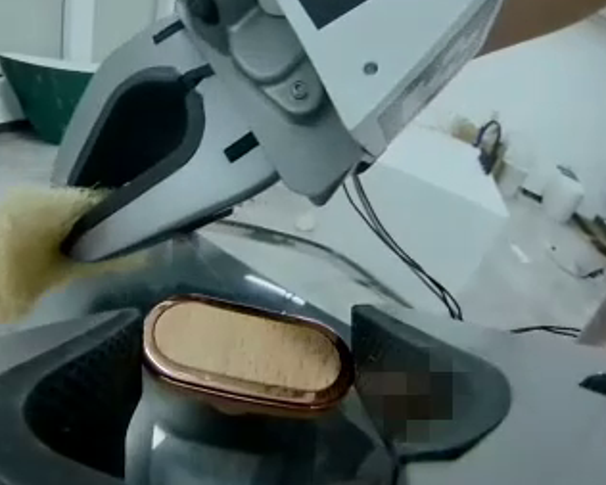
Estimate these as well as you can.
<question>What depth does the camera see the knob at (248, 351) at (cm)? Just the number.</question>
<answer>7</answer>
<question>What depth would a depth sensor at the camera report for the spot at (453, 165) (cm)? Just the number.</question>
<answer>149</answer>
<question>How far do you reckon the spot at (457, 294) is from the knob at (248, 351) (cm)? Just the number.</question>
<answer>149</answer>
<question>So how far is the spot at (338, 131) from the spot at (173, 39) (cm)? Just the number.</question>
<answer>8</answer>
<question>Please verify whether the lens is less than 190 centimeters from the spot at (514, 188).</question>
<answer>No.</answer>
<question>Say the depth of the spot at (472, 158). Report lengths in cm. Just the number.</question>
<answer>179</answer>
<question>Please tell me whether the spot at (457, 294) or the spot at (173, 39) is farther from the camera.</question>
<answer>spot at (457, 294)</answer>
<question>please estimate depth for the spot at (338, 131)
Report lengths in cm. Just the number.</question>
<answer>10</answer>
